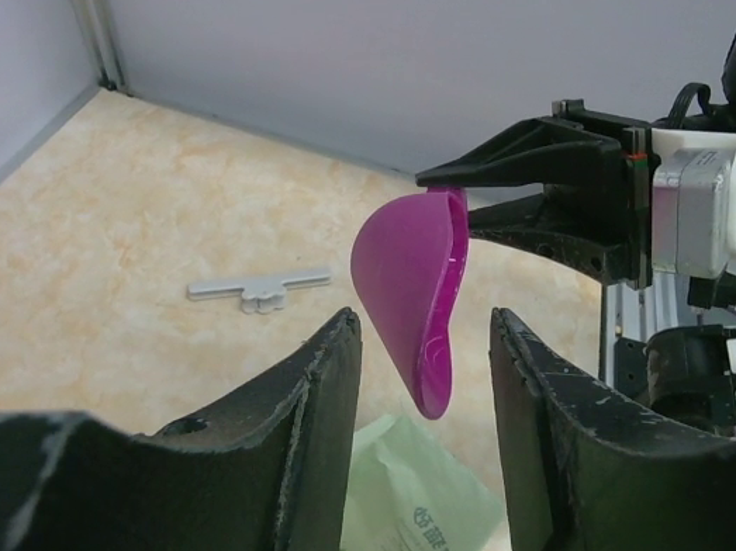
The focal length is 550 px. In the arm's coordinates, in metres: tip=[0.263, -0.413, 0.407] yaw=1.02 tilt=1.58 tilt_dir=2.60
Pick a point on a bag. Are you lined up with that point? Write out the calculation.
Bag: pixel (420, 515)
Where the gripper would land if it went straight down: (414, 368)
Gap right in the picture ≈ 0.025 m
Gap up in the picture ≈ 0.006 m (measured parallel to the ground, though from here the point appears below the landing spot)
Picture right, in the arm's axes = (cos(yaw), sin(yaw)) = (cos(1.02), sin(1.02)) = (0.523, 0.852)
Picture up, in the arm's axes = (-sin(yaw), cos(yaw)) = (-0.852, 0.523)
Move = gap right × picture right + gap up × picture up = 0.025 × (0.523, 0.852) + 0.006 × (-0.852, 0.523) = (0.008, 0.024) m
Goal = tip + move = (0.263, -0.413) + (0.008, 0.024) = (0.271, -0.389) m
Length of the move = √(0.008² + 0.024²) = 0.025 m
Lined up (within 0.02 m)? 0.025 ≥ 0.02, so no
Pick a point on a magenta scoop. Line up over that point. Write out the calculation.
Magenta scoop: pixel (410, 248)
Where the gripper would land if it went straight down: (414, 368)
Gap right in the picture ≈ -0.004 m
Gap up in the picture ≈ 0.042 m
Picture right, in the arm's axes = (cos(yaw), sin(yaw)) = (cos(1.02), sin(1.02)) = (0.523, 0.852)
Picture up, in the arm's axes = (-sin(yaw), cos(yaw)) = (-0.852, 0.523)
Move = gap right × picture right + gap up × picture up = -0.004 × (0.523, 0.852) + 0.042 × (-0.852, 0.523) = (-0.038, 0.019) m
Goal = tip + move = (0.263, -0.413) + (-0.038, 0.019) = (0.225, -0.394) m
Length of the move = √((-0.038)² + 0.019²) = 0.042 m
Lined up before the move (within 0.02 m)? 0.042 ≥ 0.02, so no
